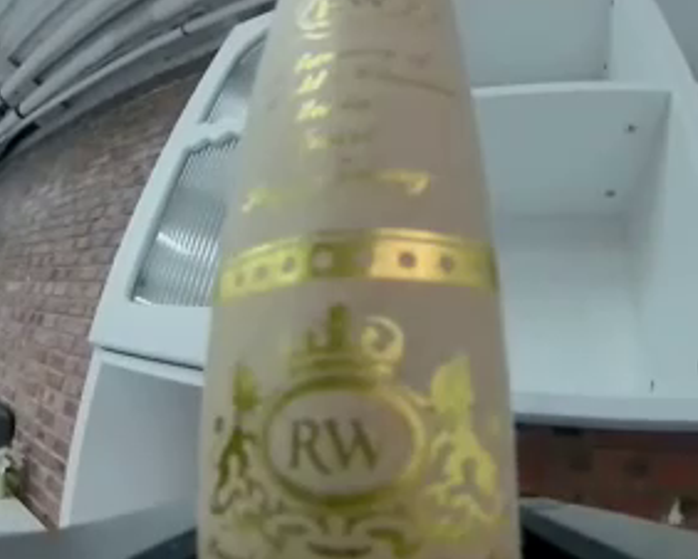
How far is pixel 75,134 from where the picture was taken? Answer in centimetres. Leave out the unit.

185.2

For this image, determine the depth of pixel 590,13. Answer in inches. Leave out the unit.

18.6

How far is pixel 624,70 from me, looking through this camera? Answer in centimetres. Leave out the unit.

43.2

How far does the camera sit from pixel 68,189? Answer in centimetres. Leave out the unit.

154.1

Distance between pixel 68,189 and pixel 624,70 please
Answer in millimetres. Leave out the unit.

2042

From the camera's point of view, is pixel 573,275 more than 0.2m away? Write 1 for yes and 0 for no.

1

